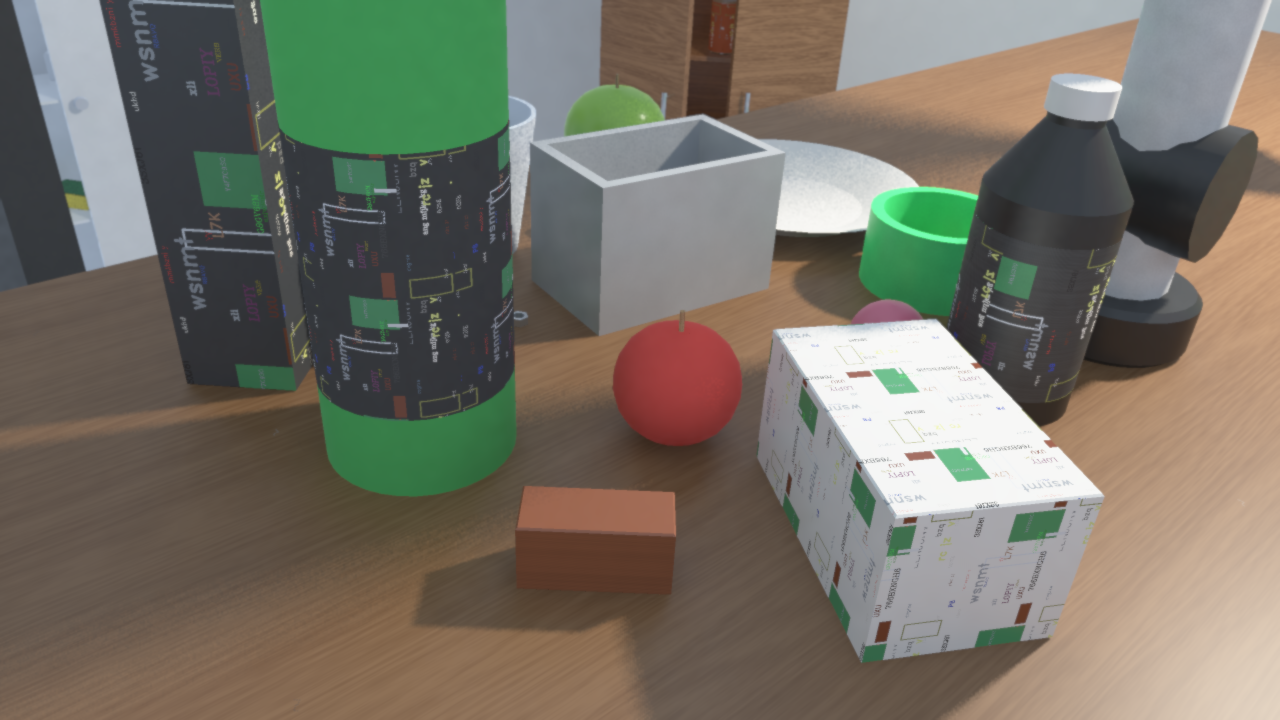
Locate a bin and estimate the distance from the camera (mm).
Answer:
(652, 219), 537 mm

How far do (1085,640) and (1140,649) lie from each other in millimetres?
20

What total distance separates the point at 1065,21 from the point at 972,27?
10.26 inches

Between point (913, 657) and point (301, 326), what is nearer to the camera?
point (913, 657)

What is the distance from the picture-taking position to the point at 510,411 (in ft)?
1.459

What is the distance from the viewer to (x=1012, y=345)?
47.3 centimetres

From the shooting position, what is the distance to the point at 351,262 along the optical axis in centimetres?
36.9

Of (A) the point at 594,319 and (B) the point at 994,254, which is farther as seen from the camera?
(A) the point at 594,319

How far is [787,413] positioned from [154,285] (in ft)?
1.299

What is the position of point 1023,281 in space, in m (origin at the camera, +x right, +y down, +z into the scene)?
(0.180, -0.037, 0.457)

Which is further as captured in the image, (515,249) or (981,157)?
(981,157)

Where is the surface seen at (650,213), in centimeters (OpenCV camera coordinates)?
(0.6, -8.0, 53.4)

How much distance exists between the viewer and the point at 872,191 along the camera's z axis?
746 mm

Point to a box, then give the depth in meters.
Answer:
(920, 489), 0.333 meters

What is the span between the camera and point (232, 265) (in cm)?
45.7

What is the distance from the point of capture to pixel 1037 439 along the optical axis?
362 millimetres

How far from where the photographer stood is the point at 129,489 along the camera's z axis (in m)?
0.421

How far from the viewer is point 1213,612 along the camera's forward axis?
1.271 ft
